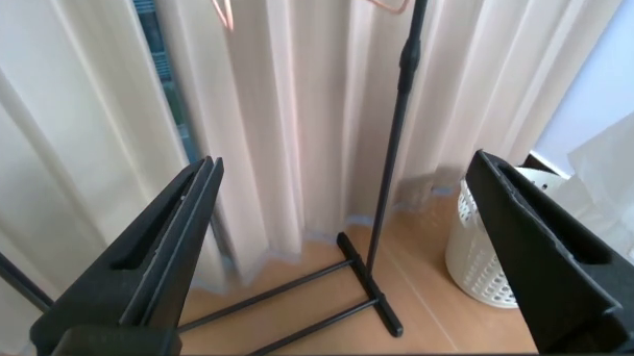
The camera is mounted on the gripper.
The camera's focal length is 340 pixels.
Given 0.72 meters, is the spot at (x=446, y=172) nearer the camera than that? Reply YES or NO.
NO
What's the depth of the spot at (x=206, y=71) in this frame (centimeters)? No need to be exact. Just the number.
69
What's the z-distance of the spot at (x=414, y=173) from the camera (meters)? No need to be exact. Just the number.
1.29
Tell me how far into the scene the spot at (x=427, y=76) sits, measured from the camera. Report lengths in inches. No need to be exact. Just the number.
40
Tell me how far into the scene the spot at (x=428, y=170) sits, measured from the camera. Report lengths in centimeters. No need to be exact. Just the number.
127
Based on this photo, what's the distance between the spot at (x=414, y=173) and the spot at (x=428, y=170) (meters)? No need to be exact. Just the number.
0.05
